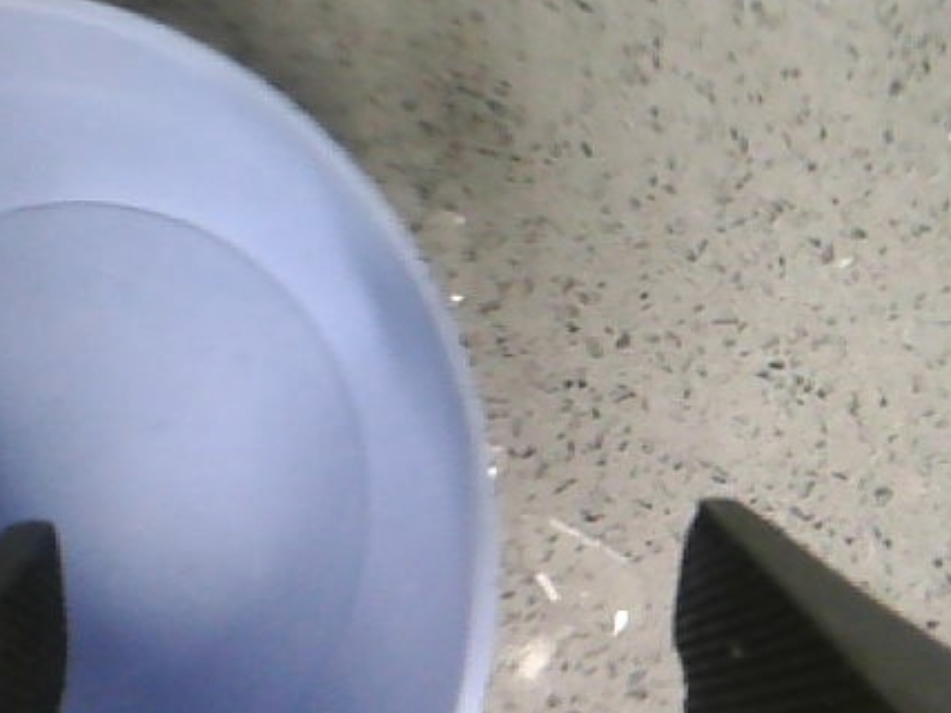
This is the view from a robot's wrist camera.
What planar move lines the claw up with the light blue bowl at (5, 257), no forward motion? left 69mm / up 6mm
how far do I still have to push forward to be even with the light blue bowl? 96mm
